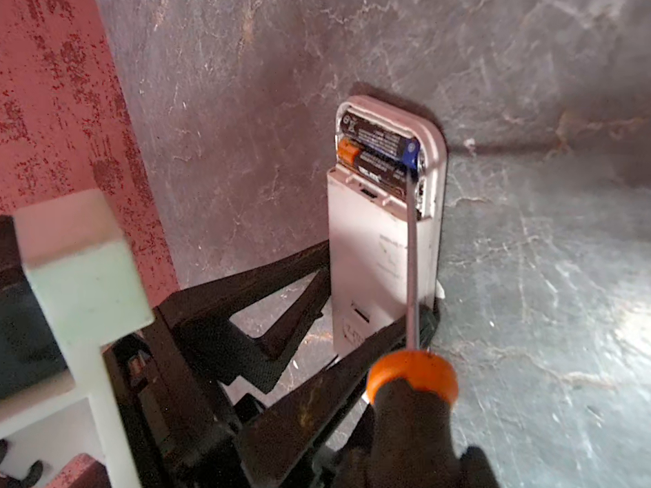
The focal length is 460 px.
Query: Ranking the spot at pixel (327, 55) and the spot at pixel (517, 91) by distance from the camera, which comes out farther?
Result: the spot at pixel (327, 55)
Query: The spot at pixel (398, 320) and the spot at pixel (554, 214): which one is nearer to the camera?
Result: the spot at pixel (554, 214)
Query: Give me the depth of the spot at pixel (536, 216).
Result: 12.7 centimeters
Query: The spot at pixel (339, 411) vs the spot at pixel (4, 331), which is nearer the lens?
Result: the spot at pixel (4, 331)
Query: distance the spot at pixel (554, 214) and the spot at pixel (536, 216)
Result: 0.6 centimeters
